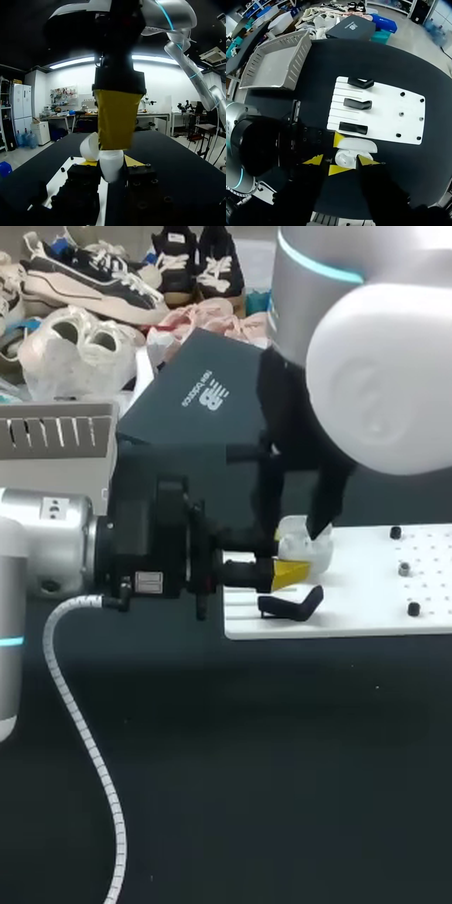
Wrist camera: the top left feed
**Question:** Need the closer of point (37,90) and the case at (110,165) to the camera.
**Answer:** It looks like the case at (110,165) is nearer.

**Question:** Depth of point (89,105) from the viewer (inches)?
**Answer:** 122.2 inches from the camera.

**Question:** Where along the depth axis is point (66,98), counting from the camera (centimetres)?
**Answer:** Close to 315.3 centimetres.

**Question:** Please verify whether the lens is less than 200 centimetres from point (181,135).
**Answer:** no

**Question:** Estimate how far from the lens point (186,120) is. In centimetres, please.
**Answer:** Around 297.4 centimetres.

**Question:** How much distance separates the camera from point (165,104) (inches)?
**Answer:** The depth is 108.4 inches.

